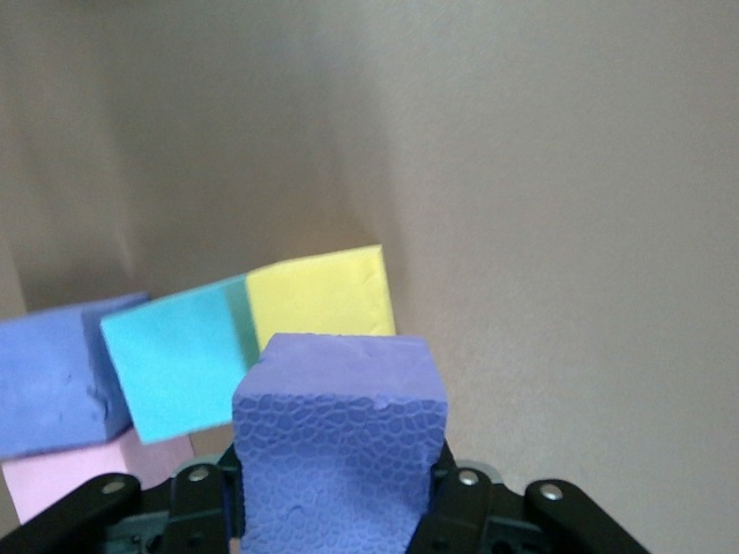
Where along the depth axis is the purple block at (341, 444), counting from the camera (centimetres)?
Around 12.1 cm.

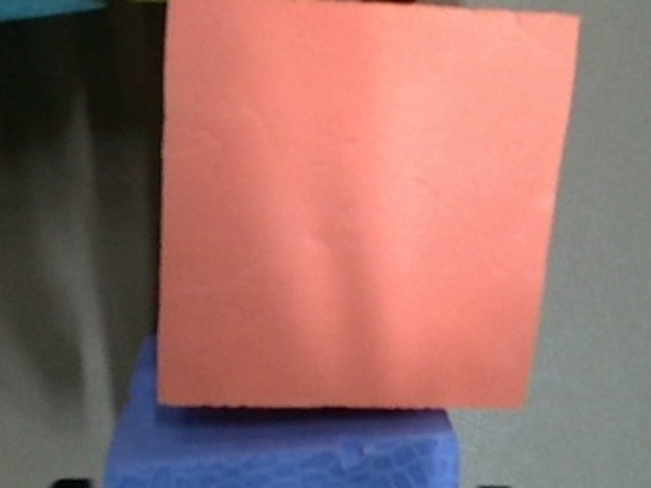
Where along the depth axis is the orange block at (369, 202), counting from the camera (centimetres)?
Around 10.8 cm.

